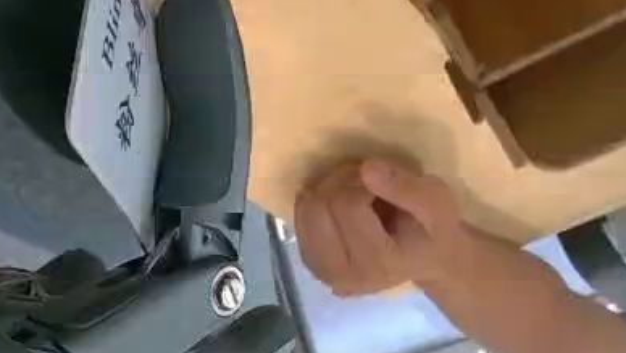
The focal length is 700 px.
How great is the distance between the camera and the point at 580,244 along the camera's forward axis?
1008 mm

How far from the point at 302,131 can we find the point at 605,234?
70.0 cm

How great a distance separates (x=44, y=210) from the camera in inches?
72.71

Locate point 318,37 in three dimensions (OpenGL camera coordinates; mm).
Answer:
(2, 69, -351)

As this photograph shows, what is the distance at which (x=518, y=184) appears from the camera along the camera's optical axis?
0.55 meters

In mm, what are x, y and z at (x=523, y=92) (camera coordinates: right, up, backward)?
(60, 25, -219)

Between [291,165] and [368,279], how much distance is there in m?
0.09

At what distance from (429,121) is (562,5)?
0.824 feet

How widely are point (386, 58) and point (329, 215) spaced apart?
114 mm

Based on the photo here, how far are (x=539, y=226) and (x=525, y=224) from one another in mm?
19

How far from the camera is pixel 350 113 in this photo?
416 mm

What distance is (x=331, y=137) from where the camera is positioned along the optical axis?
0.43 metres

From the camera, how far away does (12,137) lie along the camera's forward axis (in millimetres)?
1565

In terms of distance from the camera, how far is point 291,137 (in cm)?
41.7

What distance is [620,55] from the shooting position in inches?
8.28

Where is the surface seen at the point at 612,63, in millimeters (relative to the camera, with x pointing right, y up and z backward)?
(82, 32, -211)

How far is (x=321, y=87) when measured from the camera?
38.6 cm

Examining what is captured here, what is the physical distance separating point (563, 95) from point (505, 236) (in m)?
0.43
